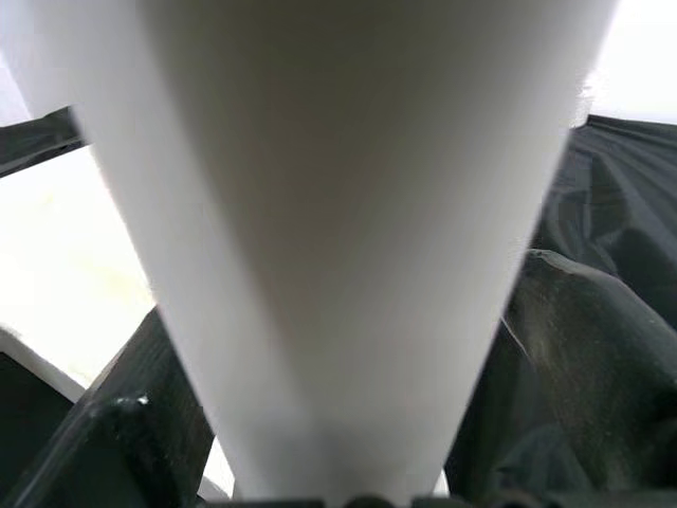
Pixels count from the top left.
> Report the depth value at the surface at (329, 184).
0.046 m, roughly.
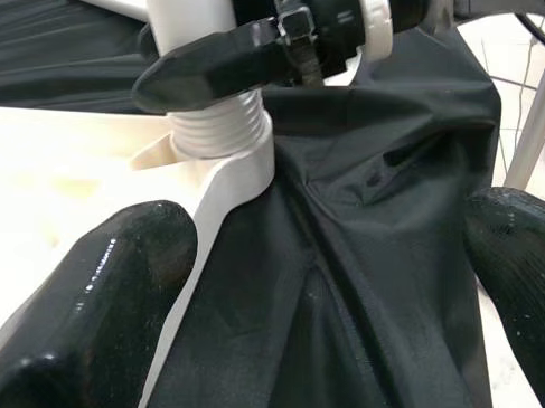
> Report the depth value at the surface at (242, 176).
0.224 m, roughly.
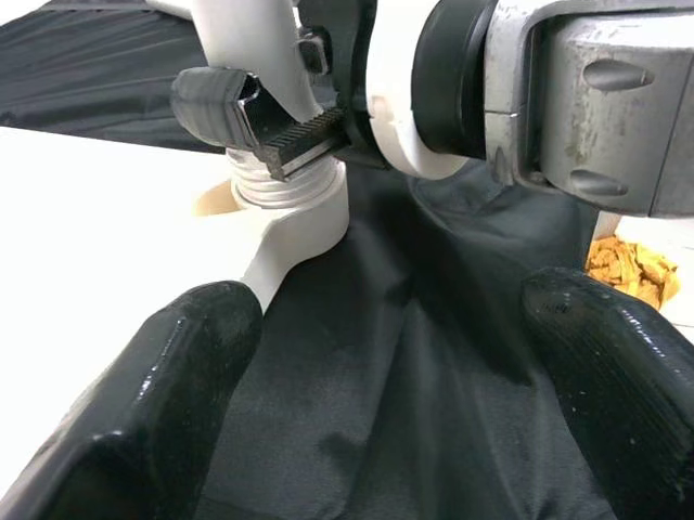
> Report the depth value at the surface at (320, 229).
0.192 m, roughly.
